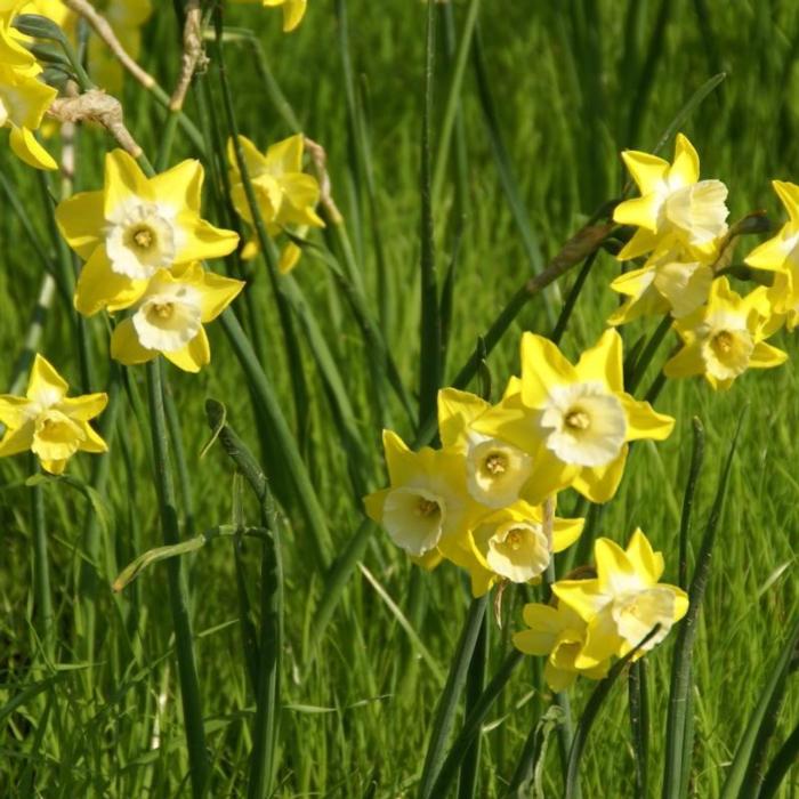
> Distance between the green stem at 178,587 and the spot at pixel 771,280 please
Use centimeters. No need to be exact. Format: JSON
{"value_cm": 30}
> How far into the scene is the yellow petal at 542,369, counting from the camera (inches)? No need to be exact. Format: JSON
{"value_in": 35}
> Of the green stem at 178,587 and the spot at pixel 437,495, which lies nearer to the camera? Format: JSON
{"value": "spot at pixel 437,495"}
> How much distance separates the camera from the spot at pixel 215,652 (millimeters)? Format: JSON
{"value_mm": 1410}
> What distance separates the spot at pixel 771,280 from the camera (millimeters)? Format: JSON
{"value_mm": 989}
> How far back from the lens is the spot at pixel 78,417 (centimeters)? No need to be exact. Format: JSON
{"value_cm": 109}
